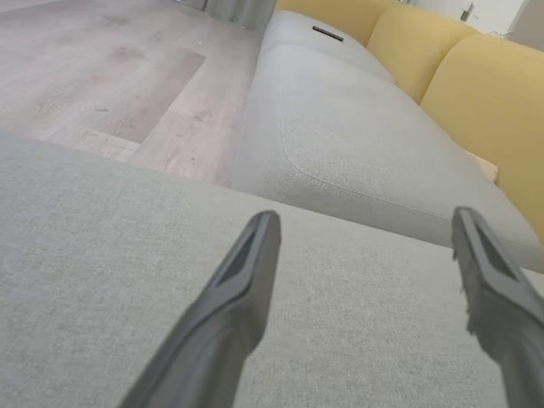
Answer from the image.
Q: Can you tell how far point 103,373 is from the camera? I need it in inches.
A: 9.6 in
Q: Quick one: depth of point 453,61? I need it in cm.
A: 150.1 cm
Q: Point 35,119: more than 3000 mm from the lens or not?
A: no
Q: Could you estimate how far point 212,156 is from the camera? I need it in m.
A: 1.374 m
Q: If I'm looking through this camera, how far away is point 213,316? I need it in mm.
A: 80 mm
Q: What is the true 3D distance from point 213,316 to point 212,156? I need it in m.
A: 1.315 m
